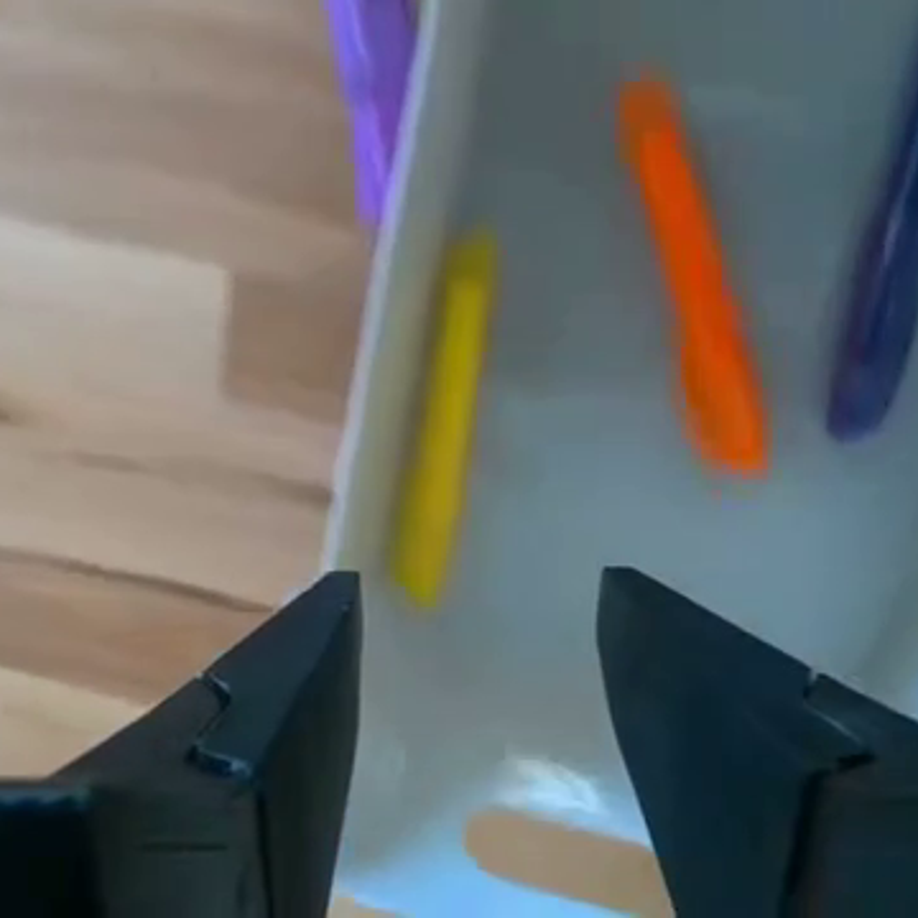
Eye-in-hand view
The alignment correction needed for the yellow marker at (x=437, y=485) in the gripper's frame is 0.2 inches to the left and 0.8 inches down.
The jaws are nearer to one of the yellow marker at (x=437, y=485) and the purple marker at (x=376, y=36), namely the yellow marker.
